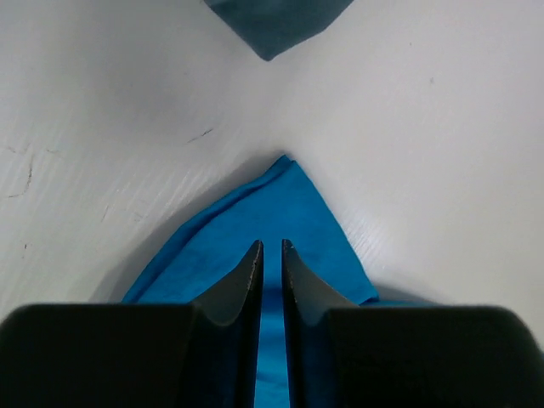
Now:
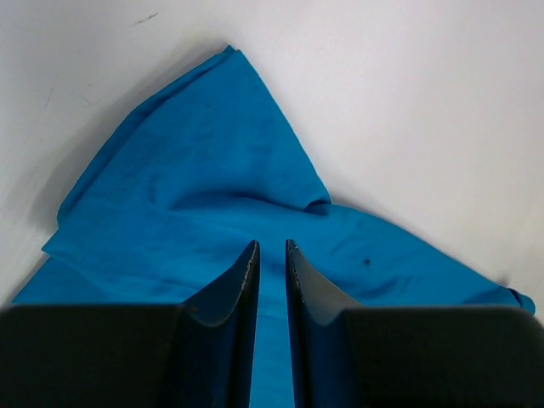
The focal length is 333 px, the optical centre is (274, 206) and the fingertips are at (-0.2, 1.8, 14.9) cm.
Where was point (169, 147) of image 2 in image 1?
[214, 261]
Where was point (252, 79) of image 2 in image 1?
[306, 189]
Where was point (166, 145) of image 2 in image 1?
[211, 260]
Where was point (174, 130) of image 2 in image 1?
[220, 244]
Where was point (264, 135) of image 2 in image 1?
[315, 243]
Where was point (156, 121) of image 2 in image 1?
[203, 239]
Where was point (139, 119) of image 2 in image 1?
[186, 237]
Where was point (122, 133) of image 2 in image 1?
[169, 250]
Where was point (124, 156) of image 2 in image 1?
[169, 276]
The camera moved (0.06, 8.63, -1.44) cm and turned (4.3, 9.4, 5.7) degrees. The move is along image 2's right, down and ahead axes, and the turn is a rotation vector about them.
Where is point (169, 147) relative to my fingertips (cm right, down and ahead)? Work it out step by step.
In image 1: (214, 261)
Lens distortion: small
Without the rotation = (214, 261) rotated by (-4.3, -9.4, -5.7) degrees = (161, 299)
Parallax in y = 299 - 147 = 152 px
Pixels from centre = 299 - 206 = 93 px
Depth = (focal length * move down - pixels from centre * move ahead) / parallax = (333 * 8.63 - 93 * (-1.44)) / 152 = (2873.79 - (-133.92)) / 152 = 3007.71 / 152 = 19.8 cm
Right of the camera = (x - centre x) * depth / focal length = (169 - 274) * 19.8 / 333 = -6.2 cm
Down from the camera = (y - centre y) * depth / focal length = (147 - 206) * 19.8 / 333 = -3.5 cm
Offset = (right, down, depth) - fingertips = (-6.2, -3.5, 19.8) - (-0.2, 1.8, 14.9) = (-6.0, -5.3, 4.9) cm
Between the fingers? no
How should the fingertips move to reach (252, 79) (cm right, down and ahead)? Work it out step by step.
In image 1: (306, 189)
Lens distortion: small
Without the rotation = (306, 189) rotated by (-4.3, -9.4, -5.7) degrees = (251, 214)
Parallax in y = 214 - 79 = 135 px
Pixels from centre = 214 - 206 = 8 px
Depth = (focal length * move down - pixels from centre * move ahead) / parallax = (333 * 8.63 - 8 * (-1.44)) / 135 = (2873.79 - (-11.52)) / 135 = 2885.31 / 135 = 21.4 cm
Right of the camera = (x - centre x) * depth / focal length = (252 - 274) * 21.4 / 333 = -1.4 cm
Down from the camera = (y - centre y) * depth / focal length = (79 - 206) * 21.4 / 333 = -8.2 cm
Offset = (right, down, depth) - fingertips = (-1.4, -8.2, 21.4) - (-0.2, 1.8, 14.9) = (-1.2, -10.0, 6.5) cm
Between the fingers? no
